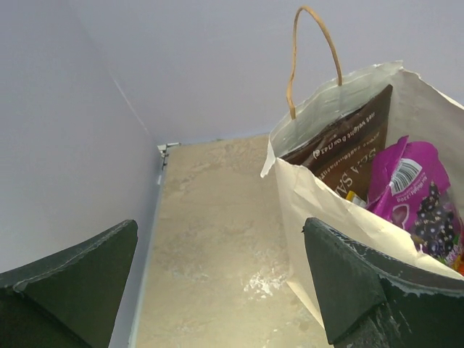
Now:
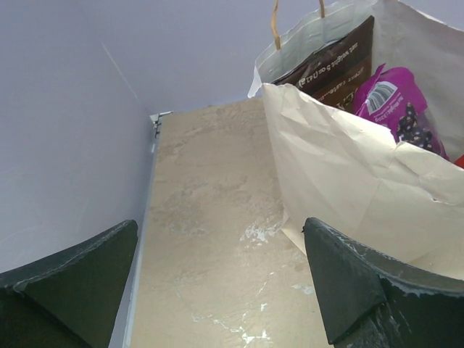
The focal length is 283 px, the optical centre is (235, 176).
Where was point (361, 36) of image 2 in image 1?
[378, 105]
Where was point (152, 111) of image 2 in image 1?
[160, 141]
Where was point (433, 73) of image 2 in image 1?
[453, 146]
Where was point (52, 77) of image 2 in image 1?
[62, 121]
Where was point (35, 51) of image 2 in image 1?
[46, 98]
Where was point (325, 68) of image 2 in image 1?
[341, 139]
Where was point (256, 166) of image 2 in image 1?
[263, 210]
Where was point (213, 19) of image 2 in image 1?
[226, 61]
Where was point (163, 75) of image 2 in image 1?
[173, 110]
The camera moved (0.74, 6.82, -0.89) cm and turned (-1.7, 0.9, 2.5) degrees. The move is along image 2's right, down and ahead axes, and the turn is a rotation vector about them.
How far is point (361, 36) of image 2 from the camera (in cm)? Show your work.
Same point in image 1: (378, 105)
Lens distortion: small
With the camera's turn undone = (378, 105) rotated by (1.7, -0.9, -2.5) degrees = (370, 90)
Parallax in y = 90 - 36 = 54 px
Pixels from centre = 90 - 176 = -86 px
Depth = (focal length × move down - pixels from centre × move ahead) / parallax = (283 × 6.82 - (-86) × (-0.89)) / 54 = (1930.06 - 76.54) / 54 = 1853.52 / 54 = 34.3 cm
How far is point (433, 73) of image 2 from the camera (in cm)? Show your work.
Same point in image 1: (453, 146)
Lens distortion: small
With the camera's turn undone = (453, 146) rotated by (1.7, -0.9, -2.5) degrees = (445, 129)
Parallax in y = 129 - 73 = 56 px
Pixels from centre = 129 - 176 = -47 px
Depth = (focal length × move down - pixels from centre × move ahead) / parallax = (283 × 6.82 - (-47) × (-0.89)) / 56 = (1930.06 - 41.83) / 56 = 1888.23 / 56 = 33.7 cm
